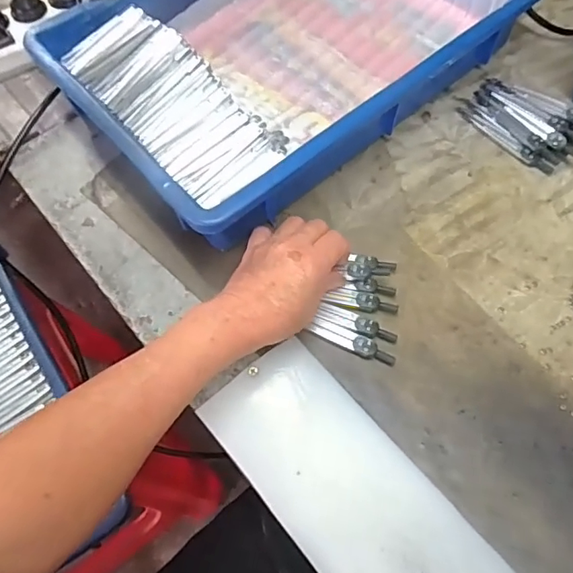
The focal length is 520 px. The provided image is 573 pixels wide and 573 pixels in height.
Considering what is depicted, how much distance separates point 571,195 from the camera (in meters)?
0.467

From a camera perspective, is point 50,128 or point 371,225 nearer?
point 371,225

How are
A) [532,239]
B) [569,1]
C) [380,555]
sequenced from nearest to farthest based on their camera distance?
[380,555]
[532,239]
[569,1]

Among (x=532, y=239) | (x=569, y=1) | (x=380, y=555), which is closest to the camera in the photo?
(x=380, y=555)

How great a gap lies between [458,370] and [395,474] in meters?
0.096

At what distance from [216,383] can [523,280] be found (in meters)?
0.268

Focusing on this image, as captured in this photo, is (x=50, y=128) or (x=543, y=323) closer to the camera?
(x=543, y=323)

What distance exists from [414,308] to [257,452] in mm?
168

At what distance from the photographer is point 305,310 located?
37.9cm

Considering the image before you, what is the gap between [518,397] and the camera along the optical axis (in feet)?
1.277

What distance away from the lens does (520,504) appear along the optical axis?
1.182 ft

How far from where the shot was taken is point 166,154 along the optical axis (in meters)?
0.453

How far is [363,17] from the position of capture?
56.6cm

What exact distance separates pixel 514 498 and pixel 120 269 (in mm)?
352

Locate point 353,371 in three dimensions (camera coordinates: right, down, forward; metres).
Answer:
(0.052, 0.065, 0.401)

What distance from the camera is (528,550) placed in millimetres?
347

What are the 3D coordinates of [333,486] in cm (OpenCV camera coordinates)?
(3.2, 13.6, 36.1)

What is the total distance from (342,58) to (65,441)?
44.9 cm

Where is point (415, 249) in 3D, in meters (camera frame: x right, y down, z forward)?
(0.113, -0.033, 0.450)

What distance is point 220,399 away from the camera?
0.391m

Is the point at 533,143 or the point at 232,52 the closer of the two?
the point at 533,143

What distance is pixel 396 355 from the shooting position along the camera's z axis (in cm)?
40.6

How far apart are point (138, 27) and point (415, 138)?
0.918 ft
